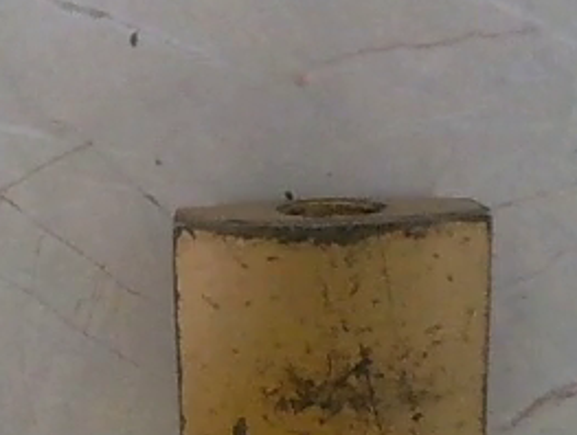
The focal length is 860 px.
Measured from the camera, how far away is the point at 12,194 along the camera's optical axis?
8.9cm

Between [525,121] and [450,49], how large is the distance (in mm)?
11

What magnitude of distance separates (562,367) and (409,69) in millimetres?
37

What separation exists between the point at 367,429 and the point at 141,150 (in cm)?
3.6

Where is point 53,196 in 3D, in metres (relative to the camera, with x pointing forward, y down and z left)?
(0.089, -0.002, 0.025)

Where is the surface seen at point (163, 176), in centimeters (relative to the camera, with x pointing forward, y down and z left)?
(9.0, -0.4, 1.3)

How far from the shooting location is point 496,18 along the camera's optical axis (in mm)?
92

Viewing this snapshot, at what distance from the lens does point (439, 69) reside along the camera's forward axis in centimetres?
9.2

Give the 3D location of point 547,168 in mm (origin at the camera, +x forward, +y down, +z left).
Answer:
(94, -5, -27)

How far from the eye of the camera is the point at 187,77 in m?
0.090

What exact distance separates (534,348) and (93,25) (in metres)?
0.058

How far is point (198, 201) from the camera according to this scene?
9.1cm

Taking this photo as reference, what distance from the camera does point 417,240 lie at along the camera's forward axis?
7.9cm

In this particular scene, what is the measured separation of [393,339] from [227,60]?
0.033 meters

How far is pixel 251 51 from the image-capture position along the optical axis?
9.0cm

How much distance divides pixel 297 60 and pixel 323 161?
11mm

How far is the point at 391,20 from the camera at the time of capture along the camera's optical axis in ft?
0.299

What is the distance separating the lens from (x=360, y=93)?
3.60 inches
